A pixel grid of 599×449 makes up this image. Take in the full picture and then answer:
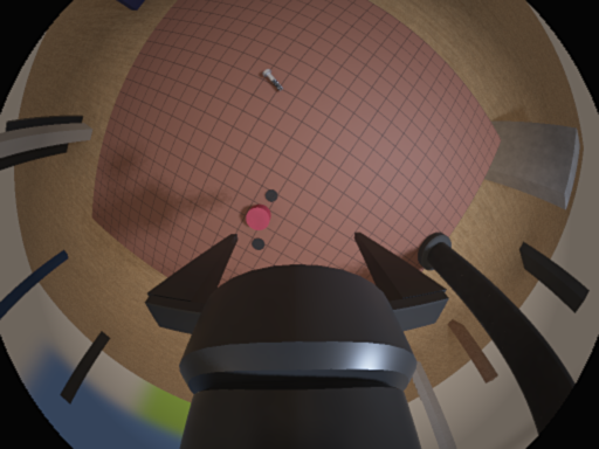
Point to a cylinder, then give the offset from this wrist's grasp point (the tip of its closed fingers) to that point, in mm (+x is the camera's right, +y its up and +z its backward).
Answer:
(259, 216), offset (-63, 21, -176)

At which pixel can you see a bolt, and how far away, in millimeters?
(272, 78), 246 millimeters

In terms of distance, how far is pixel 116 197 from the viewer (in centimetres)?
31.1

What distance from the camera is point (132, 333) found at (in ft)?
4.805

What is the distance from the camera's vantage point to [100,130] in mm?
739

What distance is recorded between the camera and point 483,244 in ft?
3.710

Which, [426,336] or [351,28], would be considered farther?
[426,336]

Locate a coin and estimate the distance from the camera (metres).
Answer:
(272, 195), 0.325 metres

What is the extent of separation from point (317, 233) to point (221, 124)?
25.2 cm

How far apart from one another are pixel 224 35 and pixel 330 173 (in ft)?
1.057

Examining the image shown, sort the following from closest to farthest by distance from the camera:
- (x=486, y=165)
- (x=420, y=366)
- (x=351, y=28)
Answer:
(x=351, y=28), (x=486, y=165), (x=420, y=366)

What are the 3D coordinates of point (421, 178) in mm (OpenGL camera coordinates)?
(231, 87, -319)

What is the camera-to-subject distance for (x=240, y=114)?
27.5 centimetres

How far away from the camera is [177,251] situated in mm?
362

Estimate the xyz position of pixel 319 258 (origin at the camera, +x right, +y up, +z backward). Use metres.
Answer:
(0.039, -0.066, -0.373)

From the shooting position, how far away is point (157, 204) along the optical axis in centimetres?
32.3

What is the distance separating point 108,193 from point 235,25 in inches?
17.58

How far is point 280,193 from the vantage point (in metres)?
0.326

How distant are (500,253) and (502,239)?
6.38 inches

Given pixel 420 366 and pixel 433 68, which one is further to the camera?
pixel 420 366
